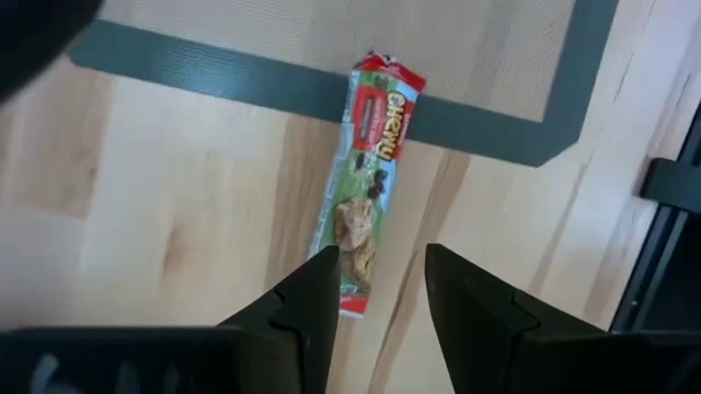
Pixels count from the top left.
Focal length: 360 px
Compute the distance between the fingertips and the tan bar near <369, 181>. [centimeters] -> That's about 8.7 cm.
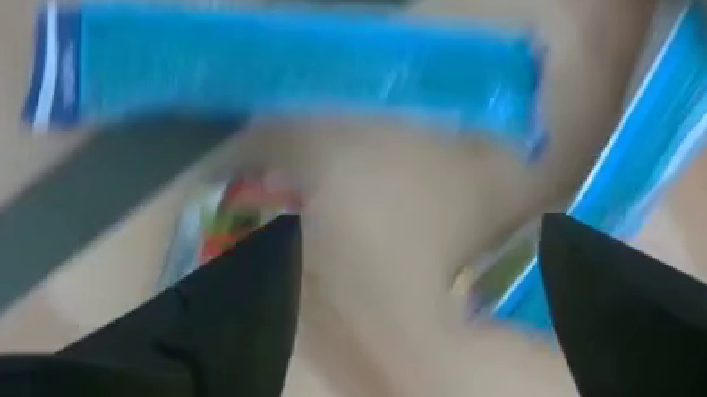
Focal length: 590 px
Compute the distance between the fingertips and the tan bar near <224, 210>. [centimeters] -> That's about 7.0 cm.
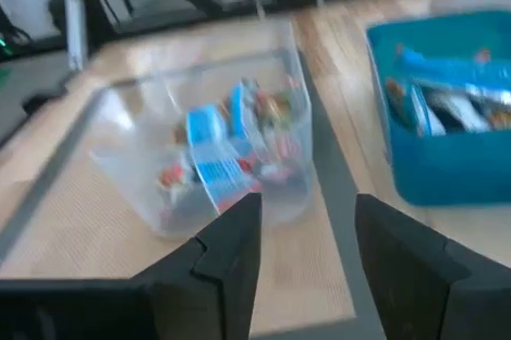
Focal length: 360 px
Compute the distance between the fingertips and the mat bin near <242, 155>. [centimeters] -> That's about 9.7 cm.
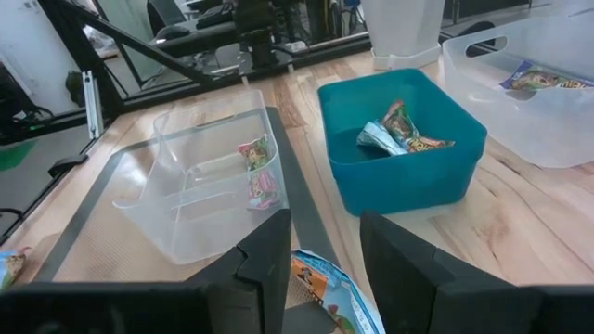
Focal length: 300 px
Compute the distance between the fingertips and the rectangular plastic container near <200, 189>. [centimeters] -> That's about 14.3 cm.
